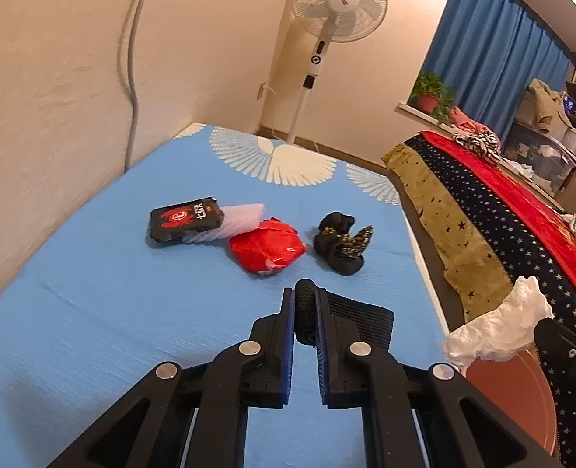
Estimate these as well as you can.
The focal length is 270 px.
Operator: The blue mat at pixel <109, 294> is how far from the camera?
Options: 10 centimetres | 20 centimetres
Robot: 20 centimetres
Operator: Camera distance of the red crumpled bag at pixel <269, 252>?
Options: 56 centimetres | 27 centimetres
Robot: 27 centimetres
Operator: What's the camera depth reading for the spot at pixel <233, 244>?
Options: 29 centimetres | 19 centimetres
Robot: 29 centimetres
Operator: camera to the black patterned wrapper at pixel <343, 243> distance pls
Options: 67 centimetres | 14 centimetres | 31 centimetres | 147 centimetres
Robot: 31 centimetres
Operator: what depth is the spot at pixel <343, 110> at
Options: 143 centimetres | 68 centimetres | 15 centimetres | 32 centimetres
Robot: 143 centimetres
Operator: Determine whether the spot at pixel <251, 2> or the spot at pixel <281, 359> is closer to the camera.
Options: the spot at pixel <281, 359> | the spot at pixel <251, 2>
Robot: the spot at pixel <281, 359>
